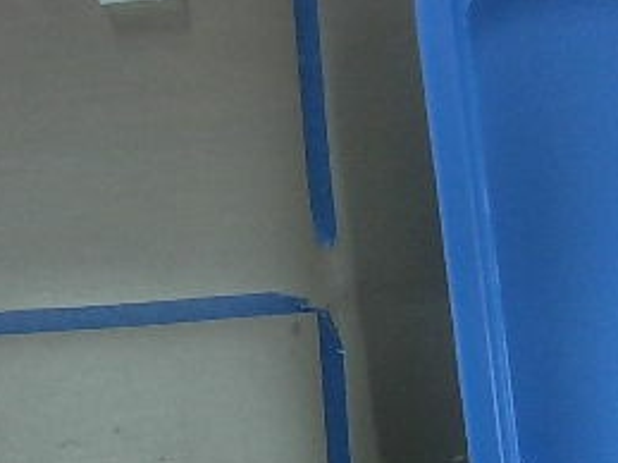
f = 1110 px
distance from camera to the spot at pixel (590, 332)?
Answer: roughly 0.480 meters
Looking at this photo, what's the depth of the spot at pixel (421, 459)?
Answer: roughly 0.484 meters
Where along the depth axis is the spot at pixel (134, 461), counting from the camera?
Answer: roughly 0.483 meters
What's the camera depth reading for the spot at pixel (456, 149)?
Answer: roughly 0.446 meters
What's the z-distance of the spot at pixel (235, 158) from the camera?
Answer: roughly 0.479 meters
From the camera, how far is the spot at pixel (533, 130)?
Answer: roughly 0.476 meters
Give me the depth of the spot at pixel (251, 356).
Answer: roughly 0.481 meters
